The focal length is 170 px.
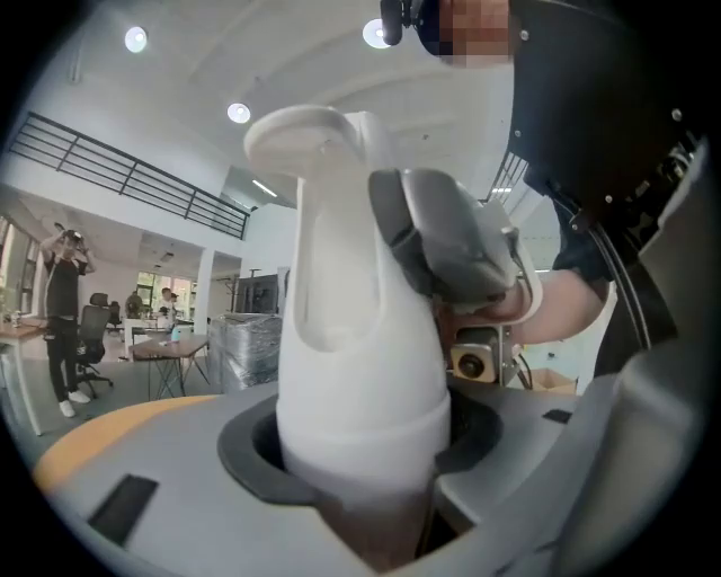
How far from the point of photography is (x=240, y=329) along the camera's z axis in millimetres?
1199

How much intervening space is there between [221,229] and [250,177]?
2.230 m

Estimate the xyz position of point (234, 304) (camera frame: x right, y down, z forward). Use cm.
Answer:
(-287.7, 46.0, 336.1)

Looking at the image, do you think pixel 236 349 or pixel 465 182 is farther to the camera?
pixel 465 182

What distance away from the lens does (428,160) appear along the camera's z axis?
4.821 metres

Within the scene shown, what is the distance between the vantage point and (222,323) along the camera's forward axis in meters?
1.246

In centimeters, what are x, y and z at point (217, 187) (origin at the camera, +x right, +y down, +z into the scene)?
(-399.9, -273.3, 353.7)

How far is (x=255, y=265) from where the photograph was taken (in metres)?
3.829

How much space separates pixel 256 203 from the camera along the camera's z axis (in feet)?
19.491

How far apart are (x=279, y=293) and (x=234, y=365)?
1909 millimetres

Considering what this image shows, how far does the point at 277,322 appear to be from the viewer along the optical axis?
57.22 inches

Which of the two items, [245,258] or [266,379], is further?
[245,258]

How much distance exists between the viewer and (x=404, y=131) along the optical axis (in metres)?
3.902

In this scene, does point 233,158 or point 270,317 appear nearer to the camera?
point 270,317

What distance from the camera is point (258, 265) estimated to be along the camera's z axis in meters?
3.776

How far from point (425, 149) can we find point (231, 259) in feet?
22.832

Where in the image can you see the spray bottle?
(349, 371)

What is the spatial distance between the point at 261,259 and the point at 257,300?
3.978 feet
